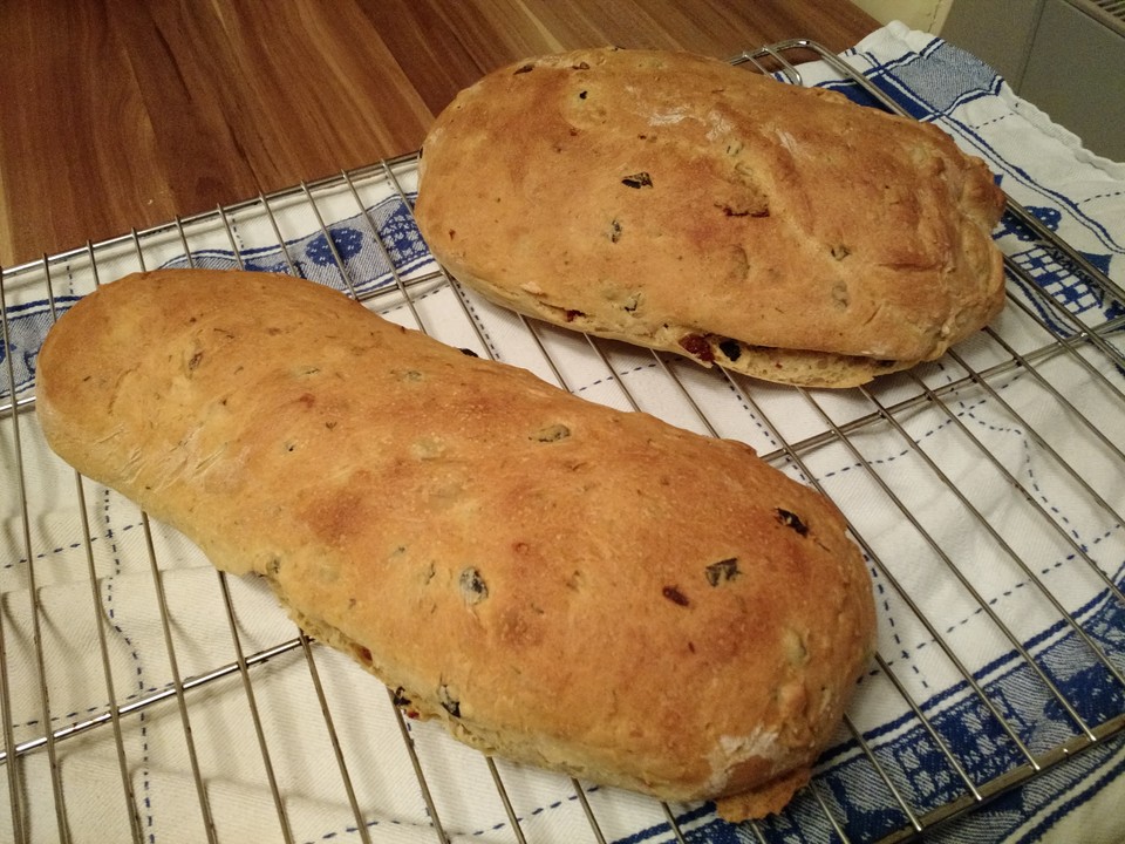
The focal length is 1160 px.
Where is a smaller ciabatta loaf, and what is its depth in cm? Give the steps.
Position in the image: (476, 533)
Endpoints: (48, 334), (845, 703)
Size in pixels = √((845 - 48)² + (703 - 334)²) = 878 px
True size ≈ 28.0 cm
Distance = focal length × true size / size in pixels = 1160 × 28.0 / 878 = 37.0 cm
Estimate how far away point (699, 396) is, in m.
0.477
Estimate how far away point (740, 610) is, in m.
0.349
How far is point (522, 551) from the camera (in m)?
0.357
